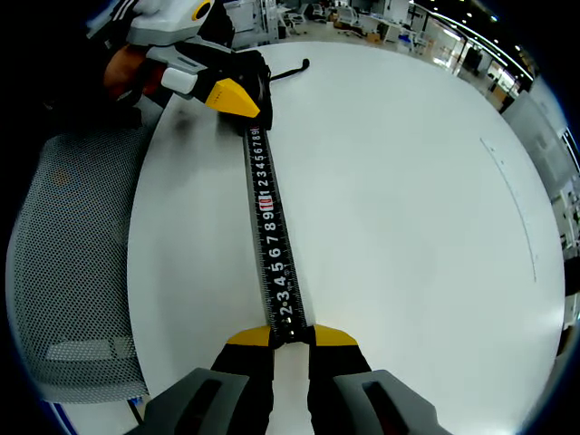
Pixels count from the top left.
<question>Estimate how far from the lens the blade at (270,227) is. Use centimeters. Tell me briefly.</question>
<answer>12.9 cm.</answer>
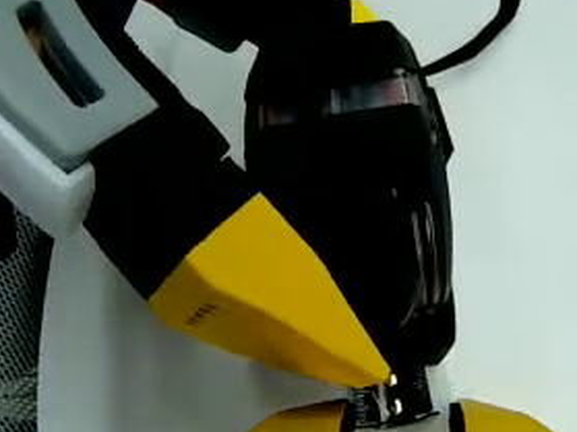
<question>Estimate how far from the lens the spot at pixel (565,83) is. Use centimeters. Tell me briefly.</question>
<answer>17.6 cm.</answer>
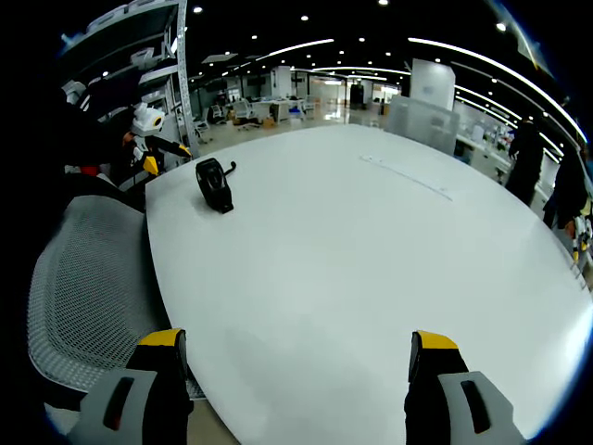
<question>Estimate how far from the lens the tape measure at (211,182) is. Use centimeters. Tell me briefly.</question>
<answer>31.8 cm.</answer>
